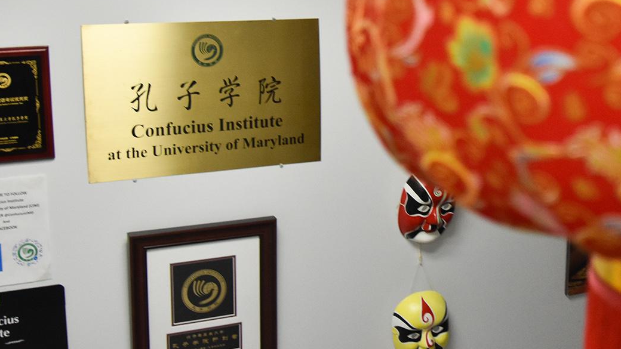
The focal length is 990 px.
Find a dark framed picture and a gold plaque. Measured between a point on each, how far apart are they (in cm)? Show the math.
Dark framed picture: pixel (203, 308), depth ≈ 264.2 cm
Gold plaque: pixel (198, 95), depth ≈ 257.0 cm
Difference across the image ≈ 56.7 cm
Depth difference = 264.2 - 257.0 = 7.2 cm
Total distance = sqrt(difference across the image^2 + depth difference^2) = sqrt(56.7^2 + 7.2^2) = 57.2 cm
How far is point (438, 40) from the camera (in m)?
0.836
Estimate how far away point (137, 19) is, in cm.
249.1
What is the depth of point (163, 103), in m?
2.533
